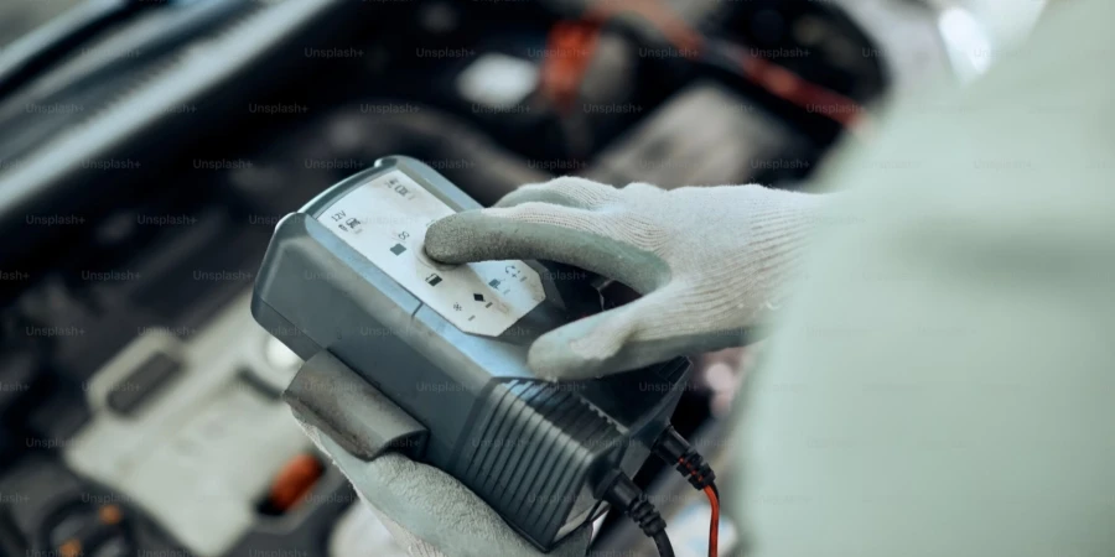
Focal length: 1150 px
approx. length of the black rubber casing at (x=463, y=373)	18.5cm
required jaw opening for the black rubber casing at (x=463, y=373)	9.9cm
